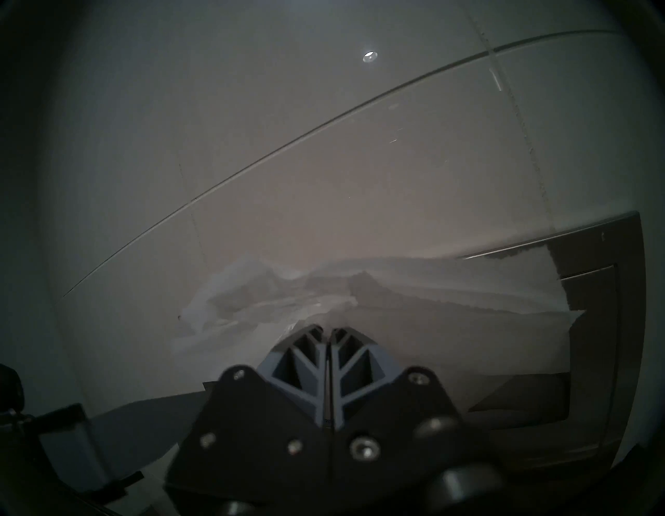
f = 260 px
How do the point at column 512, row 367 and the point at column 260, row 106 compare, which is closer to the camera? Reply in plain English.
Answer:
Comparing how far the point at column 512, row 367 and the point at column 260, row 106 are from the camera, the nearer is the point at column 512, row 367.
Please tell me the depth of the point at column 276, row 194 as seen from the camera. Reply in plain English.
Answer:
The point at column 276, row 194 sits 215 mm from the camera.
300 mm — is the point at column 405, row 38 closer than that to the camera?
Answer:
Yes
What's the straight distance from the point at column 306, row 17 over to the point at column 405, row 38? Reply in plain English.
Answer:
In the real scene, the point at column 306, row 17 and the point at column 405, row 38 are separated by 87 mm, point to point.
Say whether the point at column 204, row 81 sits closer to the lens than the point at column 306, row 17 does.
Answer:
No
